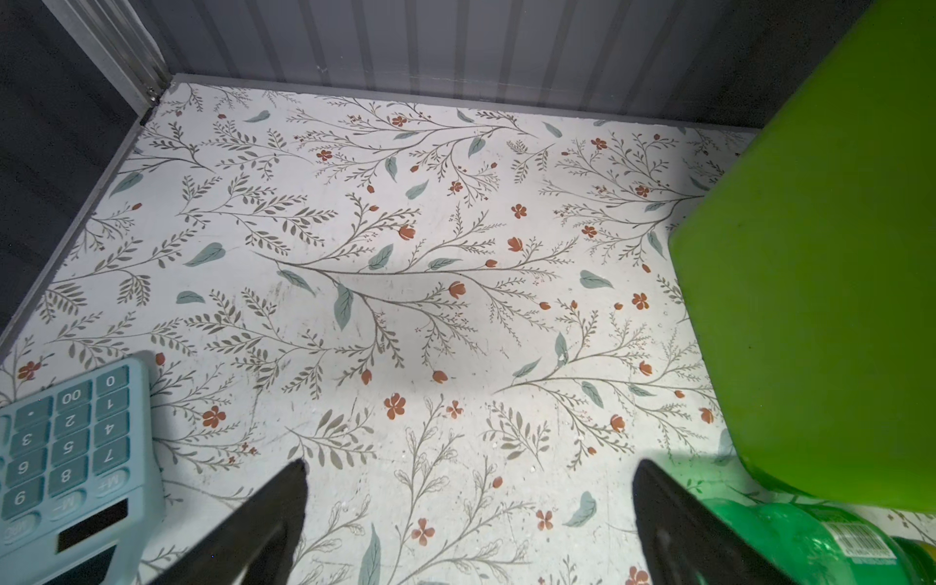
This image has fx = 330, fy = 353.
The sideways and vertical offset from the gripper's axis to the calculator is 22.0 cm left and 10.1 cm down.
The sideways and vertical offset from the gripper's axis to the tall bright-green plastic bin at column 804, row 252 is 21.1 cm right and 1.7 cm up.
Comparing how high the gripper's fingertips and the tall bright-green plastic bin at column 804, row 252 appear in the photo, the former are lower.
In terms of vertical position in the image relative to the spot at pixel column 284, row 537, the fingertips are further up.
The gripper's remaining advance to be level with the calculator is 5.8 cm.
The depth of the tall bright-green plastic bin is 20.4 cm.
